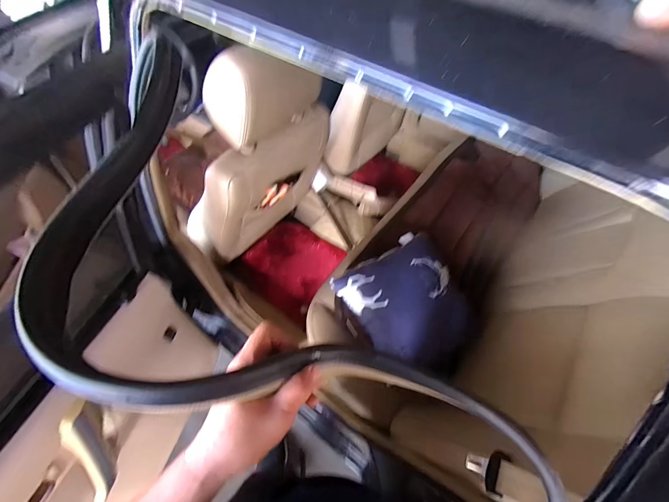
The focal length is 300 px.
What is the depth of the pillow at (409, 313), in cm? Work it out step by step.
Edge pixels: (376, 256), (448, 375)
Actual size ≈ 41.7 cm
Apparent size = √((448 − 376)² + (375 − 256)²) = 139 px
Distance = focal length × actual size ÷ apparent size = 300 × 41.7 ÷ 139 = 90.0 cm
